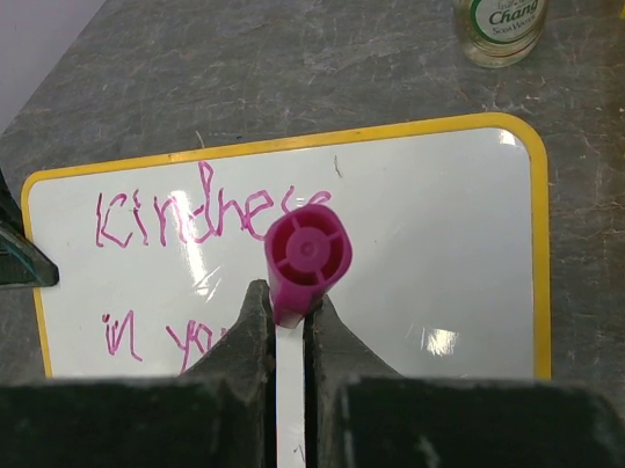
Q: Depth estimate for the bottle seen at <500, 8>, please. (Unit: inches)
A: approx. 12.5 in
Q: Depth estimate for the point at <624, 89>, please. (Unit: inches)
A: approx. 12.8 in
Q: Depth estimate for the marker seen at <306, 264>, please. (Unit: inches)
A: approx. 2.8 in
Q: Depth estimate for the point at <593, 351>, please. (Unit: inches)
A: approx. 10.1 in
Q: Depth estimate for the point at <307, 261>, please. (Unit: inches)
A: approx. 2.8 in
